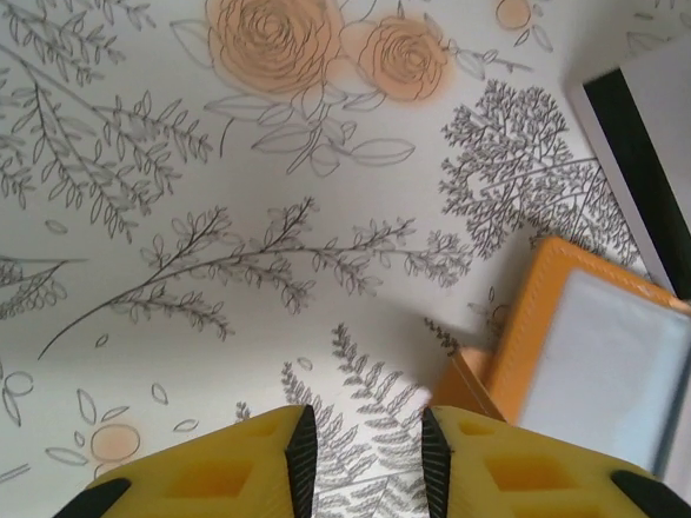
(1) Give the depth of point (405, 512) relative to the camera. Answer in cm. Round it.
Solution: 15 cm
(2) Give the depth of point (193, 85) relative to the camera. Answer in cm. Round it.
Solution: 13 cm
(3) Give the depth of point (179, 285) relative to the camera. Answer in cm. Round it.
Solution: 14 cm
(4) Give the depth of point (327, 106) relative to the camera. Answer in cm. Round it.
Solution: 14 cm
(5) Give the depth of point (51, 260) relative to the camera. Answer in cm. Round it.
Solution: 13 cm
